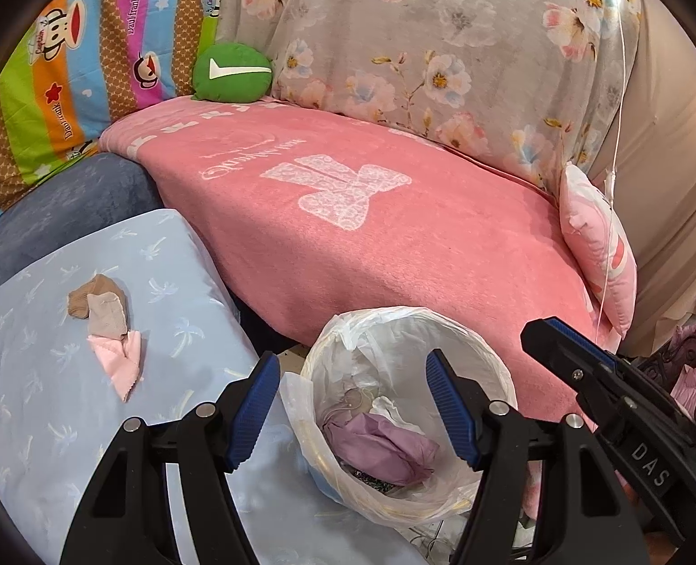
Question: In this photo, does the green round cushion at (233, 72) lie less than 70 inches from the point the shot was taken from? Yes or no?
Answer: Yes

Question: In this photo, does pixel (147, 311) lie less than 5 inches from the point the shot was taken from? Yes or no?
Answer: No

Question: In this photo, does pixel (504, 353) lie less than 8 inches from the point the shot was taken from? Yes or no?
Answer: No

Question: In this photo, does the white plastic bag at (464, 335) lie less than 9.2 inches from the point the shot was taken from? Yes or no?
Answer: No

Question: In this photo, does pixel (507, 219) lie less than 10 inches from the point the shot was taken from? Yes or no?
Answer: No

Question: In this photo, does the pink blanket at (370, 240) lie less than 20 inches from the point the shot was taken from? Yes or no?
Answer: Yes

